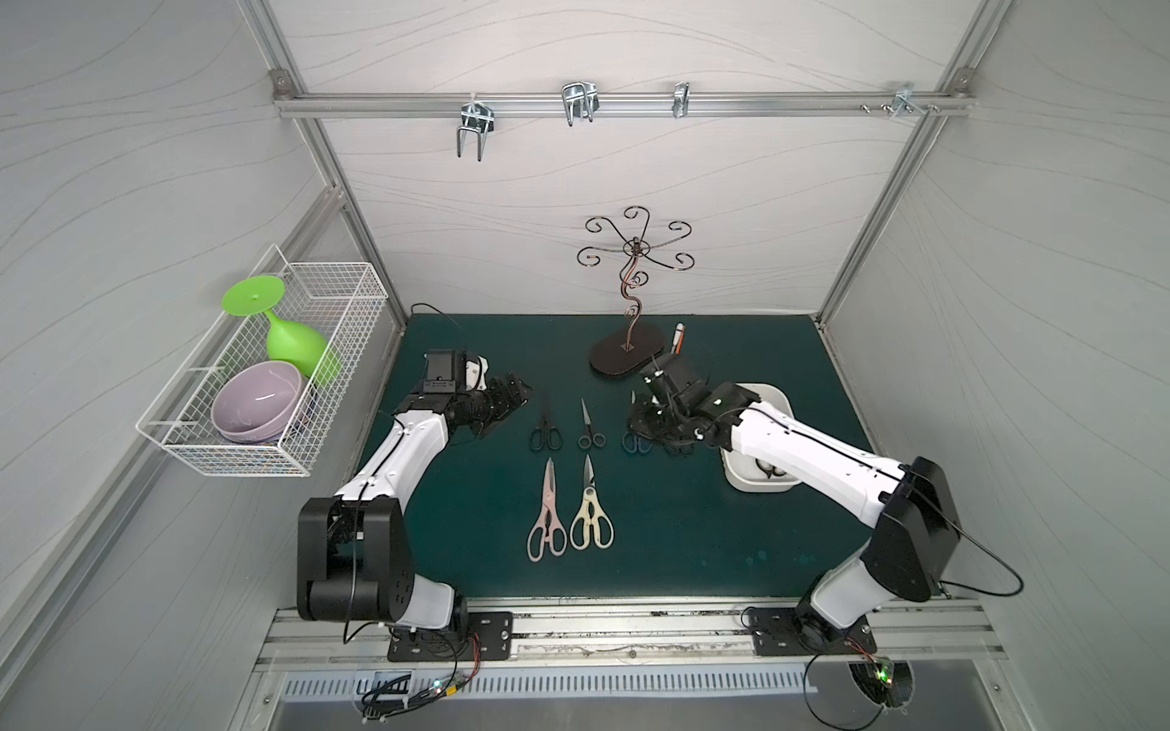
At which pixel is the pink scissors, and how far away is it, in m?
(551, 531), 0.864 m
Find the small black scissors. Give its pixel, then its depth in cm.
(599, 440), 99.4 cm
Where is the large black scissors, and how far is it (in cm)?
(547, 435), 99.7 cm
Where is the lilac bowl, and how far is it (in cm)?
(265, 396), 64.6 cm
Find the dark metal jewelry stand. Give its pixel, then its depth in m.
(627, 350), 1.147 m
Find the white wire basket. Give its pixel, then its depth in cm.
(272, 378), 62.2 cm
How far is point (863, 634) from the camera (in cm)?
75.3
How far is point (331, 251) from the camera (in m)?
0.96
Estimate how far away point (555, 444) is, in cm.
100.2
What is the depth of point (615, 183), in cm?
96.1
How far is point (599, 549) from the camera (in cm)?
84.6
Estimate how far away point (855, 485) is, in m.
0.47
